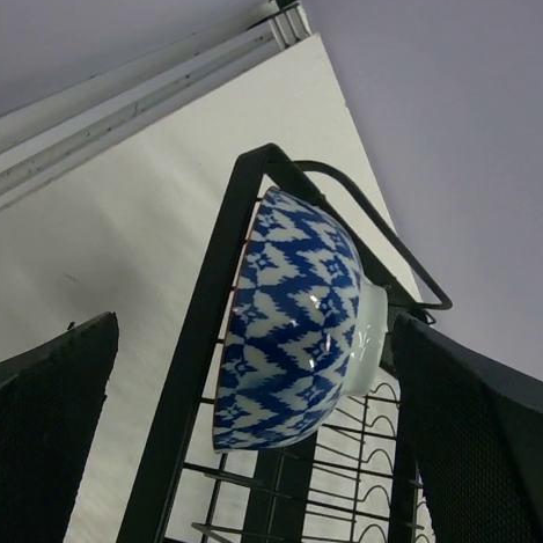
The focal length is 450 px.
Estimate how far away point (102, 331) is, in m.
0.141
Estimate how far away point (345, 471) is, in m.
0.426
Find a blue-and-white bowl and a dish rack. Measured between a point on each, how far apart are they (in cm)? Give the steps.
Blue-and-white bowl: pixel (290, 323), depth ~ 14.9 cm
Dish rack: pixel (183, 369), depth ~ 16.5 cm
Gap across the image ~ 4.3 cm
Depth gap = 16.5 - 14.9 = 1.6 cm
Total distance = sqrt(gap across the image**2 + depth gap**2) = sqrt(4.3**2 + 1.6**2) = 4.6 cm
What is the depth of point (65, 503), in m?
0.115
